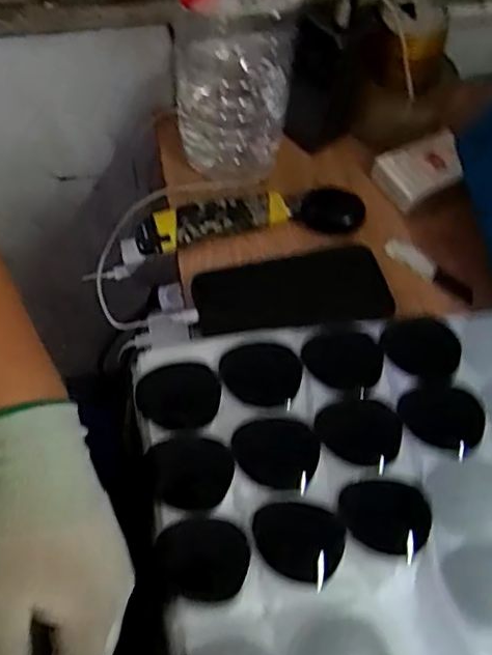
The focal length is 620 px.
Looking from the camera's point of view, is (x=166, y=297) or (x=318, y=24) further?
(x=166, y=297)

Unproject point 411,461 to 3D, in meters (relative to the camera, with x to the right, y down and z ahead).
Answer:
(0.102, 0.084, 0.390)

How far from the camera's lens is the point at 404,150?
2.059ft

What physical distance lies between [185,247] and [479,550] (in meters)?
0.339

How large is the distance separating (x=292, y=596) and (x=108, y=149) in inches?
21.41

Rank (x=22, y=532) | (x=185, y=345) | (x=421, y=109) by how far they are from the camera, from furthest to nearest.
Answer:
(x=421, y=109), (x=185, y=345), (x=22, y=532)

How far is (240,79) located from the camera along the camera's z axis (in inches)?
20.49

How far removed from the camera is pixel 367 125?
0.640 metres

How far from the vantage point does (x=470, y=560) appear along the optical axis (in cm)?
36.4

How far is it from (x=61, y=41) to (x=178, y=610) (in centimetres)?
50.0

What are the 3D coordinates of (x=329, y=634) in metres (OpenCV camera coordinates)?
(0.045, 0.168, 0.335)

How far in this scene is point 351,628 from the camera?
1.111 feet

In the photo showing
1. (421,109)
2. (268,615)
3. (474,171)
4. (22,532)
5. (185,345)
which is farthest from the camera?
(421,109)

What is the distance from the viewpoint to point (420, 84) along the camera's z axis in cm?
60.6

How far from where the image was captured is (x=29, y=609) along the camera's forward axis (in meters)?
0.274

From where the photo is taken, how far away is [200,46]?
23.83 inches

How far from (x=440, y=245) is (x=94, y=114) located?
1.256 feet

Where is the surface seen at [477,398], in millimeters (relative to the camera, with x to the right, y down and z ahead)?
(150, 47, 411)

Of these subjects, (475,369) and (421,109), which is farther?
(421,109)

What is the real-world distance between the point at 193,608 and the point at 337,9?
490mm

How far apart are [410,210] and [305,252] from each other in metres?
0.121

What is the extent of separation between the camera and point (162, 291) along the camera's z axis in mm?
642
